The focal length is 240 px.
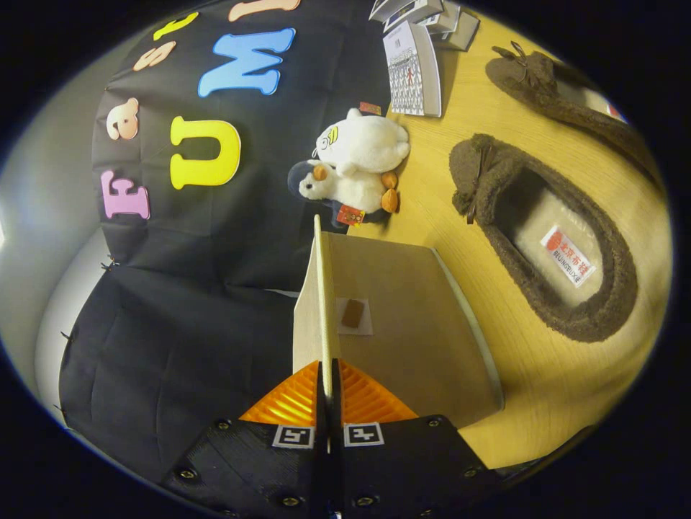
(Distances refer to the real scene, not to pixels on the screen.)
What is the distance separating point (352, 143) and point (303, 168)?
11.2cm

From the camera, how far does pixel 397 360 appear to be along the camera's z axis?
0.162 meters

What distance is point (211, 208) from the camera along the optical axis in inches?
31.88

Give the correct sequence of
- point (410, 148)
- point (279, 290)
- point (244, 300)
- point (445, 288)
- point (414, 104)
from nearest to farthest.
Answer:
point (445, 288) < point (414, 104) < point (410, 148) < point (244, 300) < point (279, 290)

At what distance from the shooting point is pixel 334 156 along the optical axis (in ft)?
1.408

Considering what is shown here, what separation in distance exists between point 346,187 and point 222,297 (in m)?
0.816

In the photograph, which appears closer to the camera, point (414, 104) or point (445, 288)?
point (445, 288)

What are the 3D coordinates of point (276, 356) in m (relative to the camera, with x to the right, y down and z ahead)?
(-0.267, 0.438, 0.831)

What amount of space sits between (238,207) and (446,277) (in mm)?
807

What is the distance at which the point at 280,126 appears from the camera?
0.647 m

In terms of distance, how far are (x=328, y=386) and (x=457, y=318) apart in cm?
17.4

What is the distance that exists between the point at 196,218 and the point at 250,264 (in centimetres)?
34.4

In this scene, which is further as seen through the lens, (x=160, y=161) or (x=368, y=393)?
(x=160, y=161)

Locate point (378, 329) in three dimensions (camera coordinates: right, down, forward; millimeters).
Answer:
(27, 64, 183)

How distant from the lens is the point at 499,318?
20.6 centimetres

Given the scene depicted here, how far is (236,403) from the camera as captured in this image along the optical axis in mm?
627

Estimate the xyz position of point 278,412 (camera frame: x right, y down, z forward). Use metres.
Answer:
(-0.028, 0.076, 0.079)

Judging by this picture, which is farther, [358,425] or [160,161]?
[160,161]

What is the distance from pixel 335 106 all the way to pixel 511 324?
791 millimetres

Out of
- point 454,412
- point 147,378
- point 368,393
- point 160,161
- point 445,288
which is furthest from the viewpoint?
point 160,161

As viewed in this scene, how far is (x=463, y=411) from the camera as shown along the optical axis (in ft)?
0.449

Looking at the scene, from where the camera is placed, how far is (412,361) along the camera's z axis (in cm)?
16.5

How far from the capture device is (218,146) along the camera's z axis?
0.660 m
